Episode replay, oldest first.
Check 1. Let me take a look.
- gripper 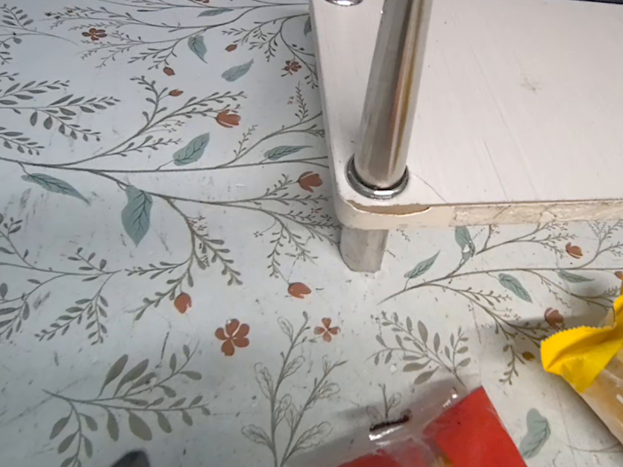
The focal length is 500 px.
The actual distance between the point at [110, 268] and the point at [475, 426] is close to 19.3cm.
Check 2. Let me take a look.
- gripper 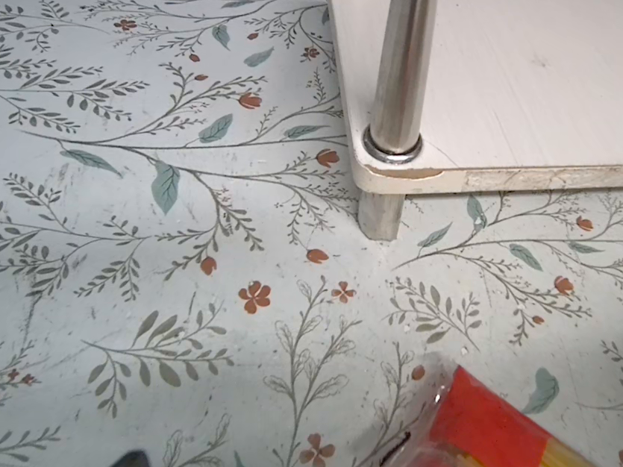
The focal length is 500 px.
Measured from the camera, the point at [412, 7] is 18.2cm away.
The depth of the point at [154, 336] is 26.1cm.
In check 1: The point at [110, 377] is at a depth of 24.8cm.
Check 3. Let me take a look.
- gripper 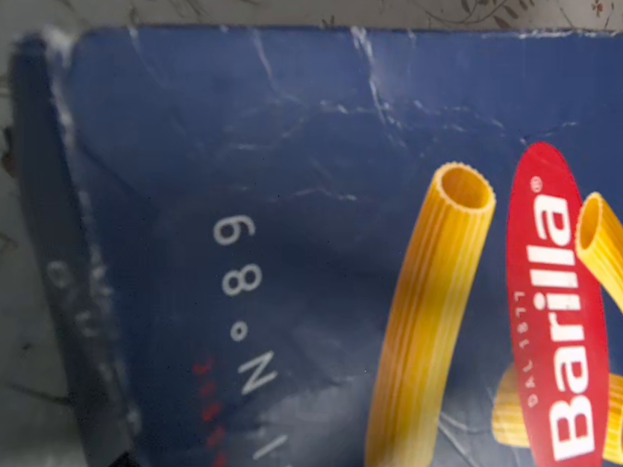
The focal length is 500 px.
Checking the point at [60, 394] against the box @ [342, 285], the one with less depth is the box @ [342, 285].
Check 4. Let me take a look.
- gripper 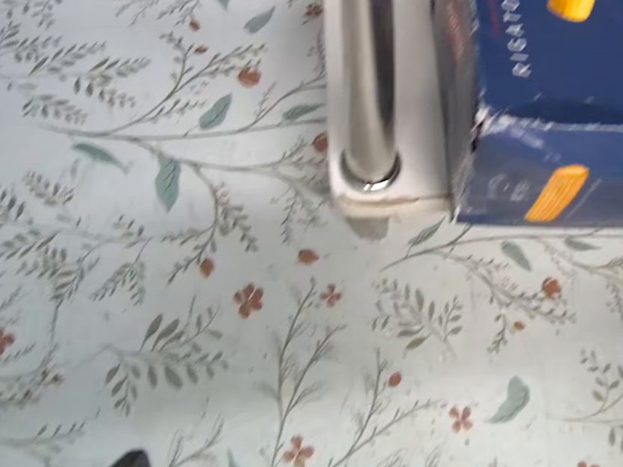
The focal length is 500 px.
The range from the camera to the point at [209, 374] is 28.2cm.
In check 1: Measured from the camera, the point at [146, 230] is 29.5cm away.
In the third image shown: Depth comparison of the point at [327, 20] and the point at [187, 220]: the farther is the point at [327, 20].
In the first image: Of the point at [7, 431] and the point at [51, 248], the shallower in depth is the point at [7, 431].
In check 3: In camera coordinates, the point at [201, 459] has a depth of 8.0cm.
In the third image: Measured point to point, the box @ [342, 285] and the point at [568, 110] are 7.6cm apart.
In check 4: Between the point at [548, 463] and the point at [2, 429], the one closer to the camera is the point at [548, 463].
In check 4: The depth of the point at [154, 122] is 34.9cm.
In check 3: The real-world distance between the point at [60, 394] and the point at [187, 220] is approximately 7.4cm.
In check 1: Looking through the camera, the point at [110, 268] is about 28.1cm away.
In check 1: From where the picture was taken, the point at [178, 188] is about 31.3cm away.
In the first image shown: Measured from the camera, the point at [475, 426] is 21.1cm away.
